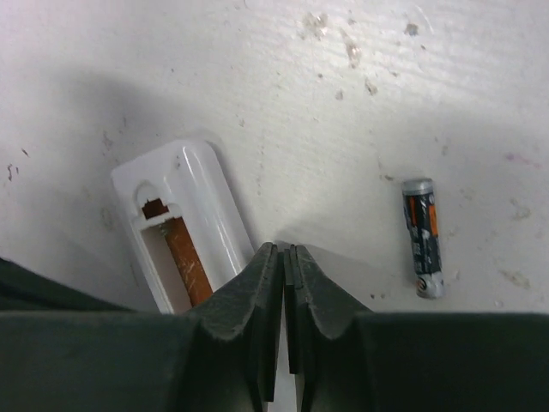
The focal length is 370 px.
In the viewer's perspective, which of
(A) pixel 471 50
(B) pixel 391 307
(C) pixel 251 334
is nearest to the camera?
(C) pixel 251 334

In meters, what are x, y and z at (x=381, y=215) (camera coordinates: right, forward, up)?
(0.040, 0.137, -0.003)

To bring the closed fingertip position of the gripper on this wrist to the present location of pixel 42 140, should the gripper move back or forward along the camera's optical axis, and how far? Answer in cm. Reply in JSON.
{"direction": "forward", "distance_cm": 3.5}

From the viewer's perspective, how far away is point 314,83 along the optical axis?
0.135 m

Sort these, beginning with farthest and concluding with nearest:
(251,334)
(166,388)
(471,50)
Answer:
(471,50)
(251,334)
(166,388)

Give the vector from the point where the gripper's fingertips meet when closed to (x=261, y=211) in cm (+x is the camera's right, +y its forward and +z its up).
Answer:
(-0.9, 0.3, 1.6)

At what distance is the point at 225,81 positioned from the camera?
14.7cm

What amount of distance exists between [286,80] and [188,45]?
4.3cm

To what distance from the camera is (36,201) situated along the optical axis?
194 mm

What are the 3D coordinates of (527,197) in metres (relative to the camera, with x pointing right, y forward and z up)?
(0.084, 0.119, 0.003)

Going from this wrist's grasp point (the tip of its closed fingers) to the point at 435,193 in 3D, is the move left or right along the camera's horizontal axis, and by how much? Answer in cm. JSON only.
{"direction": "right", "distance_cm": 5.3}

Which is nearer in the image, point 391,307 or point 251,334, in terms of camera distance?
point 251,334

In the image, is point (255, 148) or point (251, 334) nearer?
point (251, 334)

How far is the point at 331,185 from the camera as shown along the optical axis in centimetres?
14.1

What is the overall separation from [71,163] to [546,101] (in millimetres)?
195

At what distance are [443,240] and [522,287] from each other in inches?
1.21

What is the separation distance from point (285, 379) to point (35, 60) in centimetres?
18.6

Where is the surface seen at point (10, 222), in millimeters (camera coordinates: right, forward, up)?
(-141, 203, -9)

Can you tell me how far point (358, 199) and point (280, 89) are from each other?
2.00 inches

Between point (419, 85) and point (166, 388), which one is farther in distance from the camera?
point (419, 85)

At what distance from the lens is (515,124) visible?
0.116 m

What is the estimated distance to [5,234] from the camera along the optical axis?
207mm

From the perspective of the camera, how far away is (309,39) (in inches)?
5.23

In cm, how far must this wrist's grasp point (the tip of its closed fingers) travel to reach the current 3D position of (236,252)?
1.9

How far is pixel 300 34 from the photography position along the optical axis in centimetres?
13.4

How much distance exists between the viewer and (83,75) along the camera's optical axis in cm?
16.9
